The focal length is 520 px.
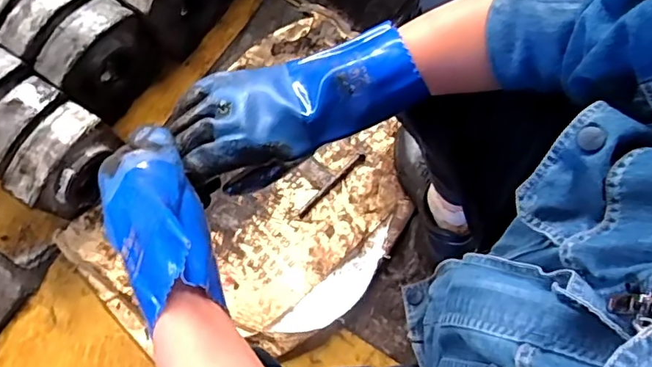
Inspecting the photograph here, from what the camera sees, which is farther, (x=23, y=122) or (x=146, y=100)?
(x=146, y=100)

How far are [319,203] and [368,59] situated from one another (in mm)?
453

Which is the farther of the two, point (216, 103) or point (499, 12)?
point (216, 103)

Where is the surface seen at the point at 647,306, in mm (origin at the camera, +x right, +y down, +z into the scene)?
(133, 51, 214)

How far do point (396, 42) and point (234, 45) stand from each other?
1.890ft

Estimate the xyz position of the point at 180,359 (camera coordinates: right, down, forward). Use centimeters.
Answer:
(-9.6, 11.7, 34.8)

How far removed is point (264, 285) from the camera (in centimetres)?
83.2

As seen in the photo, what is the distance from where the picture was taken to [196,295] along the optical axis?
0.373 m

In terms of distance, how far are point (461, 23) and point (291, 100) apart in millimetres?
156

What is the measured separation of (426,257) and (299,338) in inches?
9.66

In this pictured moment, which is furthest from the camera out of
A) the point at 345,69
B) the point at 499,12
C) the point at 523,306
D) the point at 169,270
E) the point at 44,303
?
the point at 44,303

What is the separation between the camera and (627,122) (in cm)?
31.8

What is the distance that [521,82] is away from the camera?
16.72 inches

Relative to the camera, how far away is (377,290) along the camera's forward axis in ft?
2.734

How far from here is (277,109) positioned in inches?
18.14

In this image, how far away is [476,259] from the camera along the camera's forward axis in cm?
38.7

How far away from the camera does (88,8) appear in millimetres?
802

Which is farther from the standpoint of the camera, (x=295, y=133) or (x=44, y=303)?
(x=44, y=303)

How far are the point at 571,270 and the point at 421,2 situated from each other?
0.299 meters

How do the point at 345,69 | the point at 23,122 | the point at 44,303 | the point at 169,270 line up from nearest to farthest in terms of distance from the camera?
the point at 169,270 → the point at 345,69 → the point at 23,122 → the point at 44,303

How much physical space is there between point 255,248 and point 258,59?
0.329 metres

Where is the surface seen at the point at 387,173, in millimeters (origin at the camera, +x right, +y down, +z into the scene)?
(103, -17, 879)

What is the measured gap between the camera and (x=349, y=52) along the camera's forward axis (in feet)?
1.535
